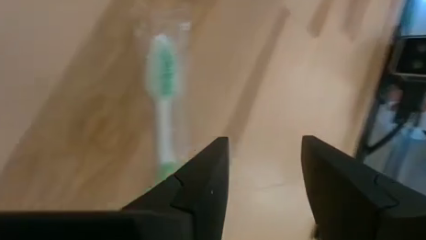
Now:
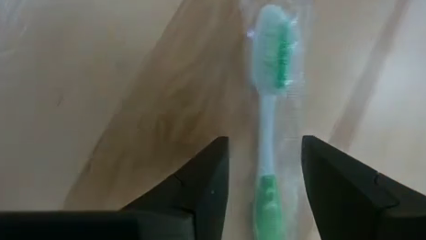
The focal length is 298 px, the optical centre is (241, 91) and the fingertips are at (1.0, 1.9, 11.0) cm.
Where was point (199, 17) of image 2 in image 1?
[103, 45]
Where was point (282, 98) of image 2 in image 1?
[174, 104]
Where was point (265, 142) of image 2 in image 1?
[162, 135]
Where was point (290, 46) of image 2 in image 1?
[173, 66]
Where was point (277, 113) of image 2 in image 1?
[171, 115]
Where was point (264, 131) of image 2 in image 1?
[161, 127]
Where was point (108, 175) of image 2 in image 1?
[30, 166]
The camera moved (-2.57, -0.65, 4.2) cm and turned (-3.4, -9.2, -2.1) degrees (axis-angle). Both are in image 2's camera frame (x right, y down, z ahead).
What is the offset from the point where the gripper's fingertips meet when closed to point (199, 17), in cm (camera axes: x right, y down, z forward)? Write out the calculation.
Match in image 1: (103, 45)
Lens distortion: small
Without the rotation = (103, 45) rotated by (3.4, 9.2, 2.1) degrees = (158, 26)
Disparity in x = 158 - 199 = -41 px
Pixels from centre = 158 - 241 = -83 px
Depth = (focal length · move right - pixels from centre · move ahead) / disparity = (298 · (-2.57) - (-83) · 4.2) / (-41) = (-765.86 - (-348.6)) / (-41) = -417.26 / (-41) = 10.2 cm
Right of the camera = (x - centre x) · depth / focal length = (199 - 241) · 10.2 / 298 = -1.4 cm
Down from the camera = (y - centre y) · depth / focal length = (17 - 91) · 10.2 / 298 = -2.5 cm
From the fingertips = (right, down, depth) - fingertips = (-1.4, -2.5, 10.2) - (1.0, 1.9, 11.0) = (-2.4, -4.4, -0.8) cm
If I closed now, would that point be between the fingertips? no
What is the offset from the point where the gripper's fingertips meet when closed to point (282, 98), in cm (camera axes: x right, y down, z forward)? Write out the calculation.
Match in image 1: (174, 104)
Lens distortion: small
Without the rotation = (174, 104) rotated by (3.4, 9.2, 2.1) degrees = (223, 85)
Disparity in x = 223 - 282 = -59 px
Pixels from centre = 223 - 241 = -18 px
Depth = (focal length · move right - pixels from centre · move ahead) / disparity = (298 · (-2.57) - (-18) · 4.2) / (-59) = (-765.86 - (-75.6)) / (-59) = -690.26 / (-59) = 11.7 cm
Right of the camera = (x - centre x) · depth / focal length = (282 - 241) · 11.7 / 298 = 1.6 cm
Down from the camera = (y - centre y) · depth / focal length = (98 - 91) · 11.7 / 298 = 0.3 cm
From the fingertips = (right, down, depth) - fingertips = (1.6, 0.3, 11.7) - (1.0, 1.9, 11.0) = (0.6, -1.6, 0.7) cm
If I closed now, would that point be between the fingertips? maybe
